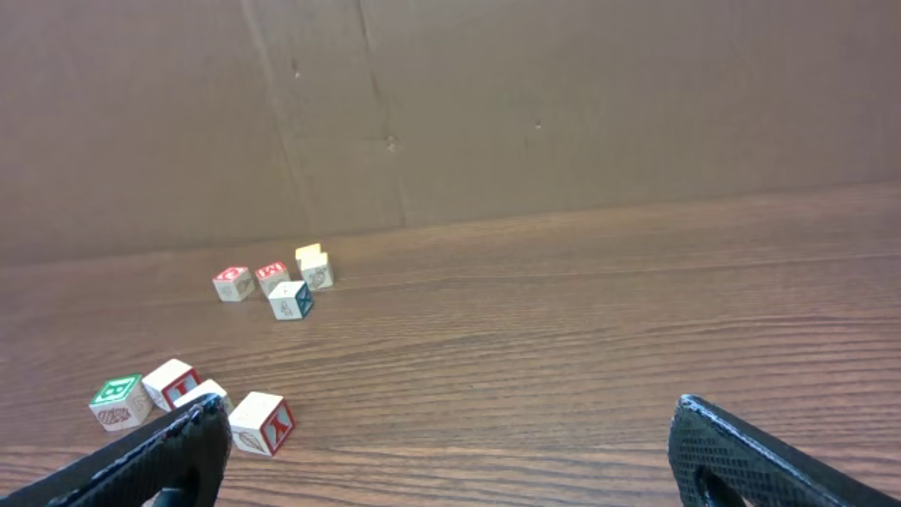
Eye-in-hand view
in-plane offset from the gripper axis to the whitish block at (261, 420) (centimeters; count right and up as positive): -13.0, -16.7
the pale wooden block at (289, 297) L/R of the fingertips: left
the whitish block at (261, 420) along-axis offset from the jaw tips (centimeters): 16.6
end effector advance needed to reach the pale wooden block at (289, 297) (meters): 0.333
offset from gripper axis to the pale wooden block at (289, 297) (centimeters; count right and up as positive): -16.3, -16.6
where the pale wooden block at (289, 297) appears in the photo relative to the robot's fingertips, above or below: above
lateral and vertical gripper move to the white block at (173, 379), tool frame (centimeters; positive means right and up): -22.6, -17.9
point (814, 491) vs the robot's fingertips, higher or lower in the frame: lower
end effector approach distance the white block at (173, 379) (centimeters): 22.2
